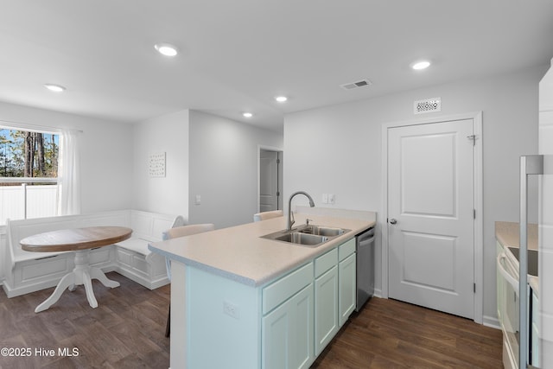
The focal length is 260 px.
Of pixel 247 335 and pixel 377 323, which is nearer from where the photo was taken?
pixel 247 335

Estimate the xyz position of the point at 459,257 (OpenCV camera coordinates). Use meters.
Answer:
(1.82, 0.72, 2.64)

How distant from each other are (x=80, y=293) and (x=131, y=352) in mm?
1694

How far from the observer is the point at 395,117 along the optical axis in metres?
2.99

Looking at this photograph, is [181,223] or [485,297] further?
[181,223]

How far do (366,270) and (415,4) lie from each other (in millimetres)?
2334

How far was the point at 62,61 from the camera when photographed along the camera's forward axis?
7.39 ft

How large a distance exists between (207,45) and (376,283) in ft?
9.84

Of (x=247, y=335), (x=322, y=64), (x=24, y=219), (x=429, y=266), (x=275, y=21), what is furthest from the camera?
(x=24, y=219)

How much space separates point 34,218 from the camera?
3.65 meters

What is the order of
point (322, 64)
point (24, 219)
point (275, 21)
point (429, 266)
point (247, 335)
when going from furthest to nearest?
point (24, 219)
point (429, 266)
point (322, 64)
point (275, 21)
point (247, 335)

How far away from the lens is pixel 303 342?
1.69 m

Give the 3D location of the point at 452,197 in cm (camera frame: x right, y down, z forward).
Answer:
(177, 13, 266)

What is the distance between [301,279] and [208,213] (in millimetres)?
2676

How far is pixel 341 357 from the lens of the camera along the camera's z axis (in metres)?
2.04

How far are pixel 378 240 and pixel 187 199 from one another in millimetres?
2593

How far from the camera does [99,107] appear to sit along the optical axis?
3.66 metres

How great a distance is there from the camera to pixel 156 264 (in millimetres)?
3436

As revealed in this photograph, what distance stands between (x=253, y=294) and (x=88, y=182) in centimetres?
406

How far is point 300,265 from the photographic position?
1.65 meters

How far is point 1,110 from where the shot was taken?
3.40m

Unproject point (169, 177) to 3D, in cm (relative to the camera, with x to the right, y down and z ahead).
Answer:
(-163, -11, 404)

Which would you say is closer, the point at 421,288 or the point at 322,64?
the point at 322,64
